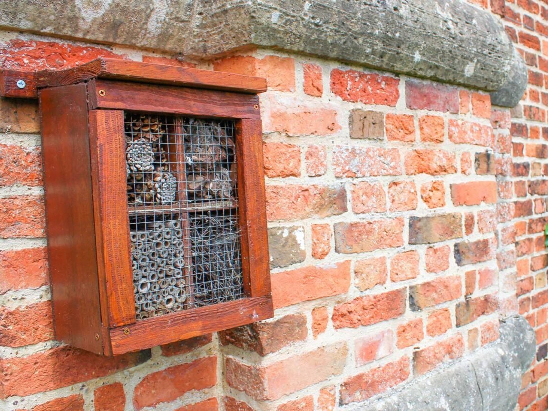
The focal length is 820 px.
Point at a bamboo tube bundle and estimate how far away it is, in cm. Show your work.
Location: (157, 267)
Edges: (156, 221), (159, 314)
Size in pixels = √((159 − 156)² + (314 − 221)²) = 93 px
True size ≈ 12.9 cm
Depth = focal length × true size / size in pixels = 820 × 12.9 / 93 = 113.7 cm
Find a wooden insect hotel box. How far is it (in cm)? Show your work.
Location: (150, 201)
Edges: (126, 61), (174, 339)
Size in pixels = √((174 − 126)² + (339 − 61)²) = 282 px
True size ≈ 38.9 cm
Depth = focal length × true size / size in pixels = 820 × 38.9 / 282 = 113.1 cm
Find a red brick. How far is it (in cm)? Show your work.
Location: (284, 375)
Edges: (227, 384), (344, 360)
Size in pixels = √((344 − 227)² + (384 − 360)²) = 119 px
True size ≈ 19.6 cm
Depth = focal length × true size / size in pixels = 820 × 19.6 / 119 = 135.1 cm
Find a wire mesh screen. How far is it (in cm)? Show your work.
Location: (181, 212)
Edges: (177, 117), (186, 308)
Size in pixels = √((186 − 177)² + (308 − 117)²) = 191 px
True size ≈ 26.8 cm
Depth = focal length × true size / size in pixels = 820 × 26.8 / 191 = 115.1 cm
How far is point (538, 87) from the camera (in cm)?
261.5
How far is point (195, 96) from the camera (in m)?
1.15
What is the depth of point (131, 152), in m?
1.10
